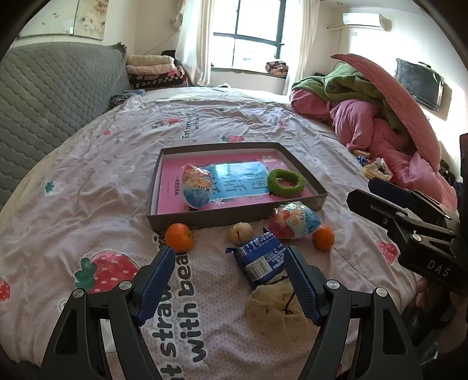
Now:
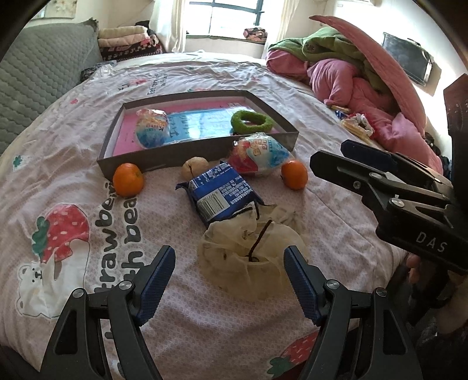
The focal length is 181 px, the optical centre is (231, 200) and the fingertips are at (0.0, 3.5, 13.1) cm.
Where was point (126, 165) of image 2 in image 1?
[178, 225]
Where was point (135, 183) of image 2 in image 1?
[187, 243]
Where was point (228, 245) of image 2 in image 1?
[269, 303]
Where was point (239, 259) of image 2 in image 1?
[278, 312]
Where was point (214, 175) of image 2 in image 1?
[260, 243]
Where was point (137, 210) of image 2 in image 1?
[190, 267]
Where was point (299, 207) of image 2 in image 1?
[326, 266]
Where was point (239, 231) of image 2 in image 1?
[279, 292]
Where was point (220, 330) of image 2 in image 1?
[262, 365]
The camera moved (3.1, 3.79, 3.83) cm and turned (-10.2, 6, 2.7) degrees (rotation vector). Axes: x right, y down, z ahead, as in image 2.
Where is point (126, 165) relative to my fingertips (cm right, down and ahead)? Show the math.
In image 1: (178, 225)
Lens distortion: too large to triangulate
Estimated depth ≈ 18.4 cm
Right of the camera ≈ -12.3 cm
Down from the camera ≈ -4.2 cm
From the fingertips = (right, down, depth) − fingertips = (-12.3, -4.2, 18.4) − (0.0, 3.5, 13.1) = (-12.3, -7.7, 5.3) cm
If I closed now, would that point be between the fingertips? no
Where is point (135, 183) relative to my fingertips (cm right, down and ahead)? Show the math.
In image 1: (187, 243)
Lens distortion: too large to triangulate
Estimated depth ≈ 18.6 cm
Right of the camera ≈ -10.9 cm
Down from the camera ≈ -1.9 cm
From the fingertips = (right, down, depth) − fingertips = (-10.9, -1.9, 18.6) − (0.0, 3.5, 13.1) = (-10.9, -5.4, 5.5) cm
If I closed now, would that point be between the fingertips? no
